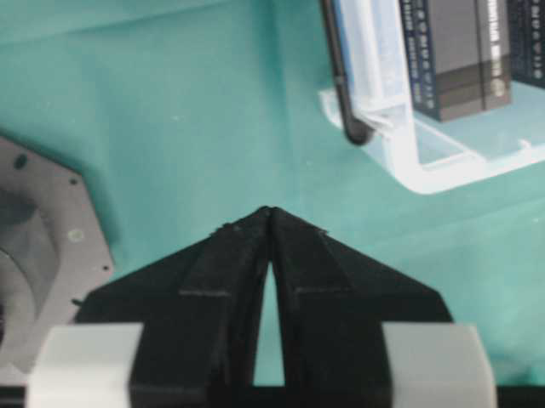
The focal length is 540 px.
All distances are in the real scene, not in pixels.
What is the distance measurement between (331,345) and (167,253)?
1.289 feet

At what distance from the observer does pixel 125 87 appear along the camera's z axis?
406 millimetres

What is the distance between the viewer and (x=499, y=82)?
1.169ft

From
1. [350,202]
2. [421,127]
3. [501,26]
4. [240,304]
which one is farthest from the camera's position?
[350,202]

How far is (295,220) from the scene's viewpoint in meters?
0.146

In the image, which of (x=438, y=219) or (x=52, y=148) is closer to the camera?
(x=52, y=148)

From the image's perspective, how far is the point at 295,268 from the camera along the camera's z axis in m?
0.107

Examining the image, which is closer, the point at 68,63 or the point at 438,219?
the point at 68,63

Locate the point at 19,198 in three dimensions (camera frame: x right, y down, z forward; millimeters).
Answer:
(-193, -1, 427)

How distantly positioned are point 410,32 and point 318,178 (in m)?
0.151

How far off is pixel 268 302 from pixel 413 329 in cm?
43.4

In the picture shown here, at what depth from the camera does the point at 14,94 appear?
0.395 meters

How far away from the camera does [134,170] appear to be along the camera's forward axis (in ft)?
1.417

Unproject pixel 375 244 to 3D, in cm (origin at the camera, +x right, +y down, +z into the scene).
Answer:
(10.4, 4.2, 50.5)

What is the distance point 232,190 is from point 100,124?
0.119m

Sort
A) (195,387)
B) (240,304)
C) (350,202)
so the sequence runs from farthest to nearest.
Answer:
(350,202), (240,304), (195,387)

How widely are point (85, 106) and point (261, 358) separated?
289 millimetres

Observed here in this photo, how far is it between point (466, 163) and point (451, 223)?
0.210m

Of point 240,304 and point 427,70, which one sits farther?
point 427,70

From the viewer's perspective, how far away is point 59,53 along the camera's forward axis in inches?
15.33

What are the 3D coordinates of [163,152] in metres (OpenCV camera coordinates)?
(-0.079, -0.038, 0.431)

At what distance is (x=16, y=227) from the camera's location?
0.419m

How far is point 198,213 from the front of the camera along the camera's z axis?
0.457 metres
